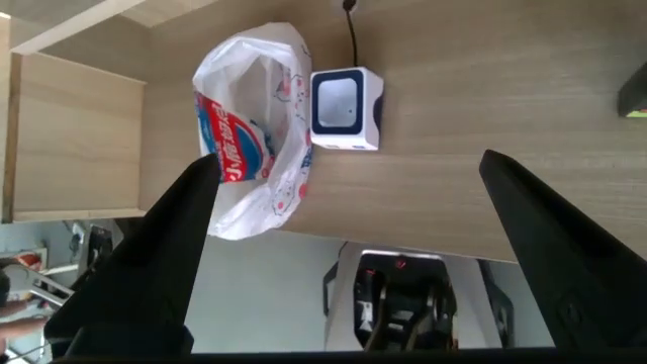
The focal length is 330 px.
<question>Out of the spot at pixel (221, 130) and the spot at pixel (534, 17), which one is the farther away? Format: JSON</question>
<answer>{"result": "spot at pixel (221, 130)"}</answer>
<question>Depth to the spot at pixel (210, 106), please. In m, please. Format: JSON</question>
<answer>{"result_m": 0.533}</answer>
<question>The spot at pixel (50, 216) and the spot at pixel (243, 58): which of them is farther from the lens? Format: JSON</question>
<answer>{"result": "spot at pixel (50, 216)"}</answer>
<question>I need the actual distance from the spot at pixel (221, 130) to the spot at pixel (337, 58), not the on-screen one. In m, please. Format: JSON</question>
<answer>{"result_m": 0.220}</answer>
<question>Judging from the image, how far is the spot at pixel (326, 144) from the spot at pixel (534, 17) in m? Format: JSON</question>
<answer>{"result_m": 0.300}</answer>
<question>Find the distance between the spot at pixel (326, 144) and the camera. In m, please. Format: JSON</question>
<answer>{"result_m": 0.490}</answer>
